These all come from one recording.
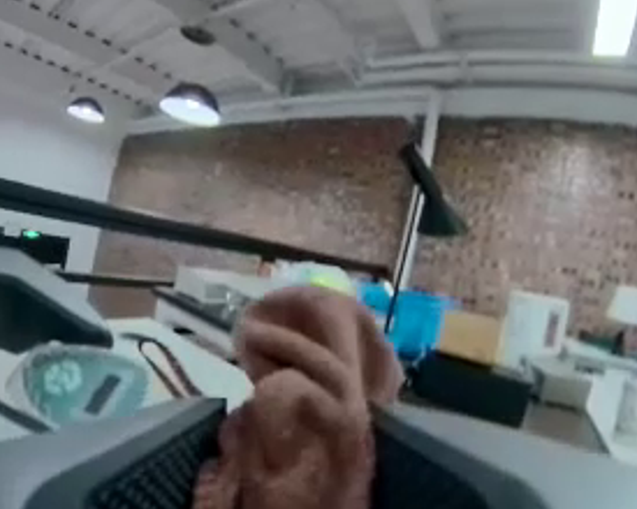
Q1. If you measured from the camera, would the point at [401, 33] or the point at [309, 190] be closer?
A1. point at [401, 33]

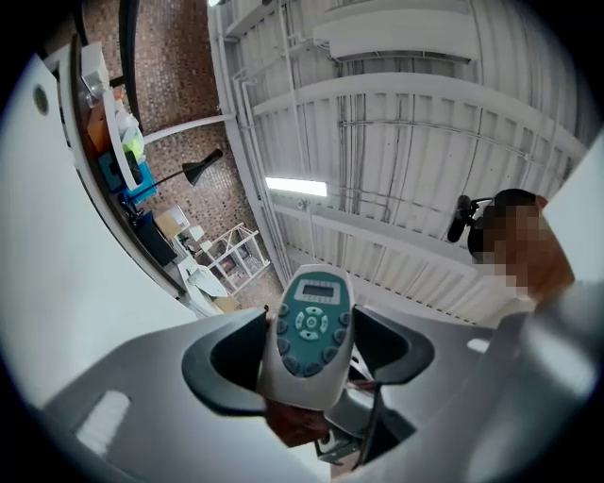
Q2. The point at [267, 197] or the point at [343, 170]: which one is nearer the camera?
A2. point at [343, 170]

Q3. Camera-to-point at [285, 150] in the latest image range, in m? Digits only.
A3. 2.37

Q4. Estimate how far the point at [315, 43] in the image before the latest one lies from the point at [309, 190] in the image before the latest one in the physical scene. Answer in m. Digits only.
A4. 1.48

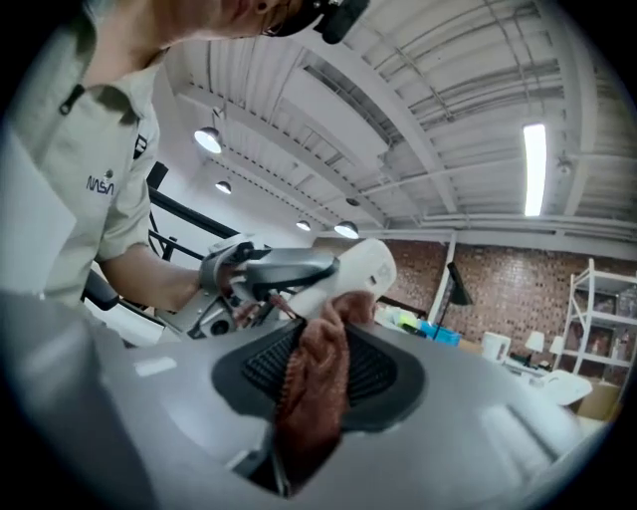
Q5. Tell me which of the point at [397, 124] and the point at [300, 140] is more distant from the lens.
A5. point at [300, 140]

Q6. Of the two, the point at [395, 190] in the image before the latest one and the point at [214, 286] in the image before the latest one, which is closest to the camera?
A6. point at [214, 286] in the image before the latest one

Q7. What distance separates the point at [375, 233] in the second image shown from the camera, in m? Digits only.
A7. 1.99

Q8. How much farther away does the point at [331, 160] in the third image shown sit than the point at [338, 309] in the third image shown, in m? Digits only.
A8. 2.54

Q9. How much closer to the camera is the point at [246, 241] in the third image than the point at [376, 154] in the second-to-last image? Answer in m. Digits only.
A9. 1.44

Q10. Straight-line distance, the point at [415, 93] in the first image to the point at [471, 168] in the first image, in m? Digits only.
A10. 0.82

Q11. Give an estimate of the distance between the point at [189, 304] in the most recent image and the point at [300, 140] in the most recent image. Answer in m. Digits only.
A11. 3.09

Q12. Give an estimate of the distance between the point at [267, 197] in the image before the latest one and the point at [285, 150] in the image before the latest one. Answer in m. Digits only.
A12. 1.04

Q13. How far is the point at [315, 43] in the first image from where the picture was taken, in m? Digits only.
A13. 3.05

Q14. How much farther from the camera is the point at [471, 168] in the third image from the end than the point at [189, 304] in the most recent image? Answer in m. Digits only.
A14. 2.59

